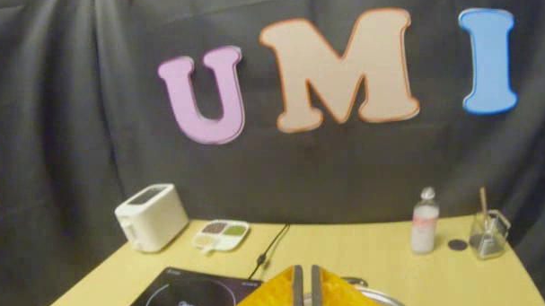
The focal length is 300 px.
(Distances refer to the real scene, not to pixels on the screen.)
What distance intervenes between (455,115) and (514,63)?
0.244m

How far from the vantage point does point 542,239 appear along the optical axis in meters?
0.607

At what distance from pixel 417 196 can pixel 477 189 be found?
18.6 cm

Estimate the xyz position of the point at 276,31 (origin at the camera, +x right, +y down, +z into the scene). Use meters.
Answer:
(0.005, -0.342, 0.659)

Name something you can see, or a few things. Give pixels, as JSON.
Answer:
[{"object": "glass", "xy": [488, 236]}]

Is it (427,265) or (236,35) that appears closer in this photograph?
(427,265)

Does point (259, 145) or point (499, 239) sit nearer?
point (499, 239)

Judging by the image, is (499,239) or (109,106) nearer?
(499,239)

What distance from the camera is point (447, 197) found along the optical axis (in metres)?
0.701

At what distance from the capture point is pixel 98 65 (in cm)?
83.7

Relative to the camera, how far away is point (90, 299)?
1.730 feet

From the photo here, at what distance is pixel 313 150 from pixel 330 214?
0.766 feet

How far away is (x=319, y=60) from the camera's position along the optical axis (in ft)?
2.184

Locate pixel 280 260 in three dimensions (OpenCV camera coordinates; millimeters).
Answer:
(15, 315, 695)

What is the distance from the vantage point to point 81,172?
81.6 cm

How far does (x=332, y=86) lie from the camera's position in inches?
26.84

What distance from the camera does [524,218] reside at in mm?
643

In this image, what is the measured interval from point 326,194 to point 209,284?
1.402 ft
